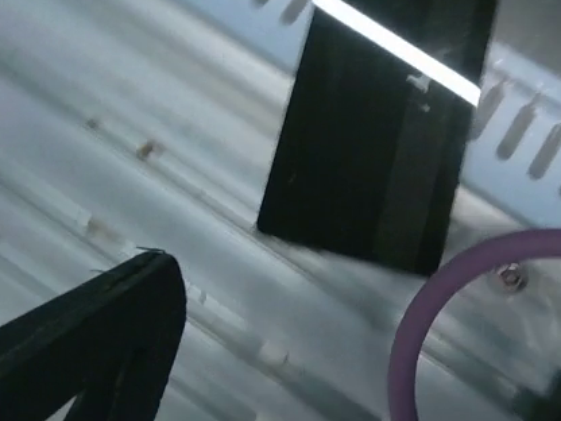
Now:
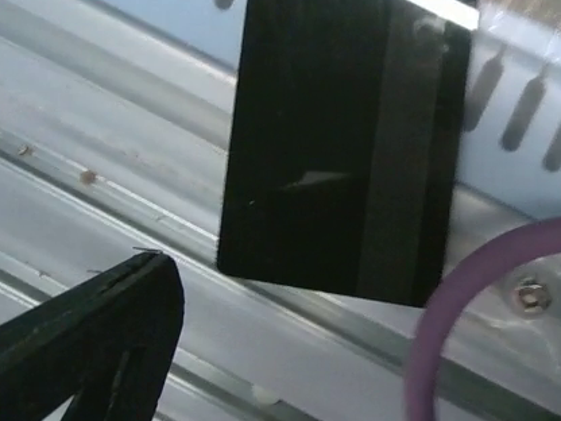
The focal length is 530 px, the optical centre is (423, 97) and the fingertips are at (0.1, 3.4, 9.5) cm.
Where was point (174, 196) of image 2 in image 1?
[224, 172]
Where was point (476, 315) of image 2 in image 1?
[463, 292]
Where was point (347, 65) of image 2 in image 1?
[383, 79]
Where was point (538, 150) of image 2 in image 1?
[525, 161]
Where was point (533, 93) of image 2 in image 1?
[525, 116]
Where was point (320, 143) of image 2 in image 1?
[354, 138]
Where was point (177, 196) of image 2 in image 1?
[226, 173]
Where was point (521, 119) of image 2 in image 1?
[514, 135]
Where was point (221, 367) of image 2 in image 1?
[243, 319]
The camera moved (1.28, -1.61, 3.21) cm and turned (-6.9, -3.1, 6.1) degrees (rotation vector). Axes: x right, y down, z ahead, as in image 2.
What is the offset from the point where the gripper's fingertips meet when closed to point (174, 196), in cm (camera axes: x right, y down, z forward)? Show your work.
Same point in image 1: (224, 172)
Lens distortion: small
With the camera's turn undone = (224, 172) rotated by (6.9, 3.1, -6.1) degrees = (264, 126)
Shift in x = 264 - 174 = 90 px
Pixels from centre = 264 - 423 = -159 px
Depth = (focal length * move right - pixels from centre * move ahead) / shift = (530 * 1.28 - (-159) * 3.21) / 90 = (678.4 - (-510.39)) / 90 = 1188.79 / 90 = 13.2 cm
Right of the camera = (x - centre x) * depth / focal length = (174 - 423) * 13.2 / 530 = -6.2 cm
Down from the camera = (y - centre y) * depth / focal length = (196 - 97) * 13.2 / 530 = 2.5 cm
Offset = (right, down, depth) - fingertips = (-6.2, 2.5, 13.2) - (0.1, 3.4, 9.5) = (-6.3, -0.9, 3.7) cm
Between the fingers? no
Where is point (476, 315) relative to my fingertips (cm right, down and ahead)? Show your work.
Same point in image 1: (463, 292)
Lens distortion: small
With the camera's turn undone = (463, 292) rotated by (6.9, 3.1, -6.1) degrees = (507, 217)
Shift in y = 217 - 315 = -98 px
Pixels from centre = 217 - 97 = 120 px
Depth = (focal length * move down - pixels from centre * move ahead) / shift = (530 * (-1.61) - 120 * 3.21) / (-98) = (-853.3 - 385.2) / (-98) = -1238.5 / (-98) = 12.6 cm
Right of the camera = (x - centre x) * depth / focal length = (476 - 423) * 12.6 / 530 = 1.3 cm
Down from the camera = (y - centre y) * depth / focal length = (315 - 97) * 12.6 / 530 = 5.2 cm
Offset = (right, down, depth) - fingertips = (1.3, 5.2, 12.6) - (0.1, 3.4, 9.5) = (1.2, 1.8, 3.1) cm
Between the fingers? no
